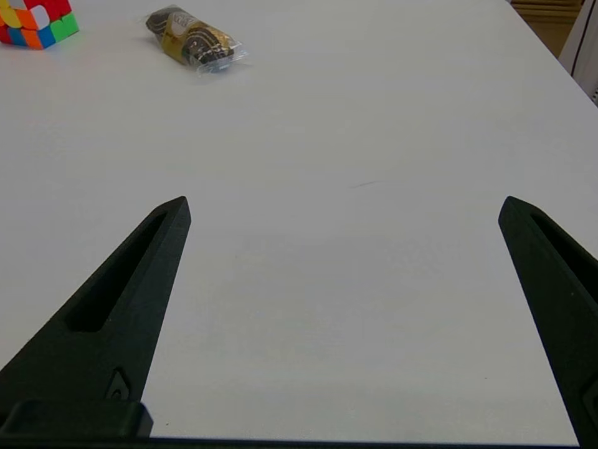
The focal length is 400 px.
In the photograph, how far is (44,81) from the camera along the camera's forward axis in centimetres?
43.4

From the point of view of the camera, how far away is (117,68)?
17.88 inches

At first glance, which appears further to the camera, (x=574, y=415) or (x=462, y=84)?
(x=462, y=84)

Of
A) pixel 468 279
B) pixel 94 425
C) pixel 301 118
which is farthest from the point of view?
pixel 301 118

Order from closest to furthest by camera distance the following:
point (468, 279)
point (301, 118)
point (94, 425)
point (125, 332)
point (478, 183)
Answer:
point (94, 425), point (125, 332), point (468, 279), point (478, 183), point (301, 118)

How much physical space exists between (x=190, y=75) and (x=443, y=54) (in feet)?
0.997

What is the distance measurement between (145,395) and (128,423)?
6.87 inches

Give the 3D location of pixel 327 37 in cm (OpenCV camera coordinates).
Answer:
(3.8, -24.0, 51.5)

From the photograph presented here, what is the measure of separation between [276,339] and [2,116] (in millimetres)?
355

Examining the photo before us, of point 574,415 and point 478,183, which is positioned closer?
point 574,415

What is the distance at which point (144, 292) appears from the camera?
99 millimetres

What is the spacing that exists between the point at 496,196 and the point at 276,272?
0.625ft

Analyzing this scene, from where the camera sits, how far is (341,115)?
15.61 inches

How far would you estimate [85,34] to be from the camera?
1.681 ft

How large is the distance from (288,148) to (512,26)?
413 millimetres

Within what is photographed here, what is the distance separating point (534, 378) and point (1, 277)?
0.337 m

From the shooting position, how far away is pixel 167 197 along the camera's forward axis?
0.318 m

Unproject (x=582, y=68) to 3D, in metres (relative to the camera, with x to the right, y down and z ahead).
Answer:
(0.915, -0.502, 1.272)

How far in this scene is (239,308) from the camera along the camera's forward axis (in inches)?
9.99

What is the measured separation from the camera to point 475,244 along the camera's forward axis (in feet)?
0.943

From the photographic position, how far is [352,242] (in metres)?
0.289

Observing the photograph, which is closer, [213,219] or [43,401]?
[43,401]

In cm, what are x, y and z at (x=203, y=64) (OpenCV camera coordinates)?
(-10.4, -17.4, 43.8)
